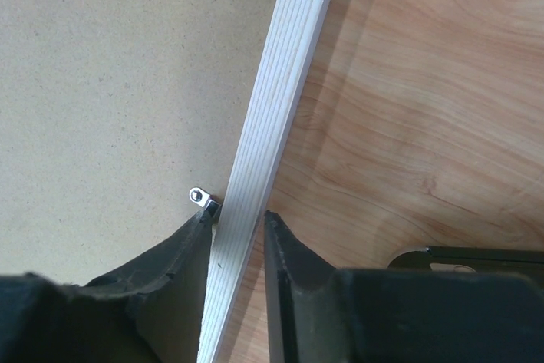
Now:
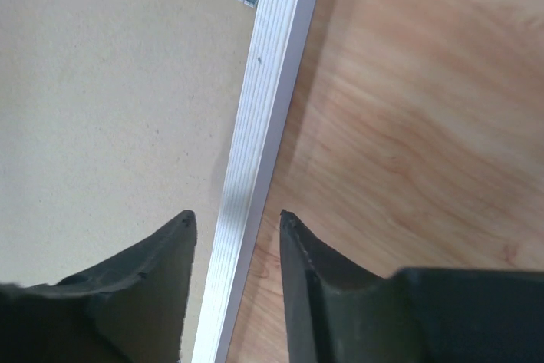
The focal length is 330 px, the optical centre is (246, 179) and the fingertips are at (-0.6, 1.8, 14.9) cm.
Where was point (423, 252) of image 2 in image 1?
[354, 204]
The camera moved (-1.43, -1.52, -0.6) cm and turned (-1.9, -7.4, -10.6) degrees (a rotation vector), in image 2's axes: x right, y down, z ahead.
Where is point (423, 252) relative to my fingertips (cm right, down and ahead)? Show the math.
In image 1: (354, 204)
Lens distortion: small
With the camera's turn undone = (354, 204) rotated by (1.9, 7.4, 10.6) degrees = (397, 219)
Parallax in y = 219 - 252 = -33 px
Pixels from centre = 219 - 179 = 40 px
Depth = (focal length * move down - pixels from centre * move ahead) / parallax = (330 * (-1.52) - 40 * (-0.6)) / (-33) = (-501.6 - (-24)) / (-33) = -477.6 / (-33) = 14.5 cm
Right of the camera = (x - centre x) * depth / focal length = (423 - 246) * 14.5 / 330 = 7.8 cm
Down from the camera = (y - centre y) * depth / focal length = (252 - 179) * 14.5 / 330 = 3.2 cm
Offset = (right, down, depth) - fingertips = (7.8, 3.2, 14.5) - (-0.6, 1.8, 14.9) = (8.4, 1.4, -0.4) cm
Between the fingers? no
